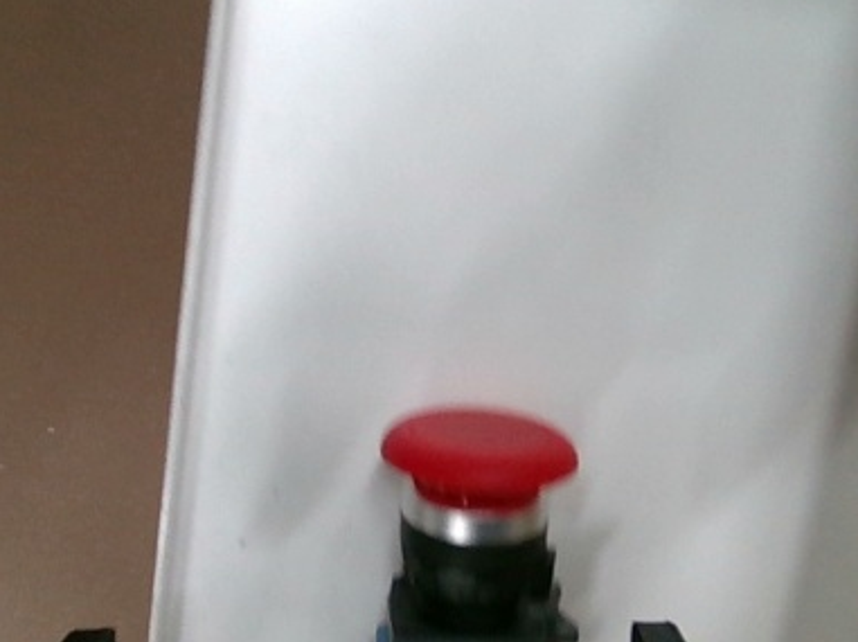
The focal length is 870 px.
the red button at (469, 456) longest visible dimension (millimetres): 41
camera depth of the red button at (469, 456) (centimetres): 18
